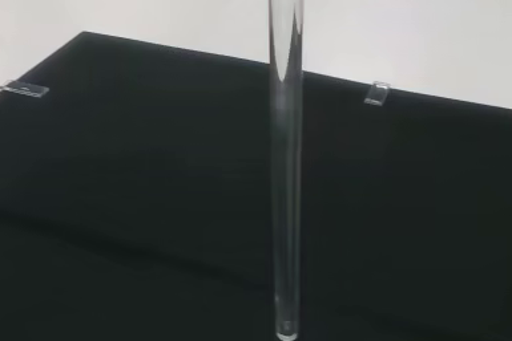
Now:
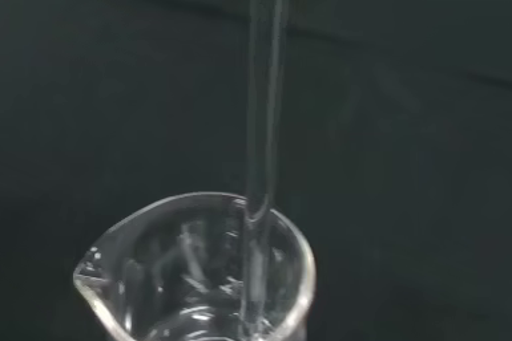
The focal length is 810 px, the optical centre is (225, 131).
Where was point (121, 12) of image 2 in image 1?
[55, 254]
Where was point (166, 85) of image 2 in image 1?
[97, 325]
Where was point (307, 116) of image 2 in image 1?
out of view
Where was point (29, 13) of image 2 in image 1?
out of view
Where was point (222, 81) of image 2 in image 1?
[146, 320]
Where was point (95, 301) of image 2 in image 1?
out of view
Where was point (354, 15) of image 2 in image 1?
[257, 255]
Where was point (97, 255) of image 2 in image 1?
out of view
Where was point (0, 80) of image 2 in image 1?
out of view
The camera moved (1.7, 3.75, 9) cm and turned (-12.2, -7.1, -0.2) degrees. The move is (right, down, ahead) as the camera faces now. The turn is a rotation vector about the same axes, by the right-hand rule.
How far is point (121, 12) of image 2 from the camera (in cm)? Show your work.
In image 1: (55, 254)
Lens distortion: small
Without the rotation = (55, 254) rotated by (12.2, 7.1, 0.2) degrees = (159, 79)
Parallax in y = 79 − 12 = 67 px
Pixels from centre = 79 − 131 = -52 px
Depth = (focal length × move down − pixels from centre × move ahead) ÷ parallax = (810 × 3.75 − (-52) × 9) ÷ 67 = (3037.5 − (-468)) ÷ 67 = 3505.5 ÷ 67 = 52.3 cm
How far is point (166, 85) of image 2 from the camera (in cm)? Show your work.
In image 1: (97, 325)
Lens distortion: small
Without the rotation = (97, 325) rotated by (12.2, 7.1, 0.2) degrees = (200, 147)
Parallax in y = 147 − 85 = 62 px
Pixels from centre = 147 − 131 = 16 px
Depth = (focal length × move down − pixels from centre × move ahead) ÷ parallax = (810 × 3.75 − 16 × 9) ÷ 62 = (3037.5 − 144) ÷ 62 = 2893.5 ÷ 62 = 46.7 cm
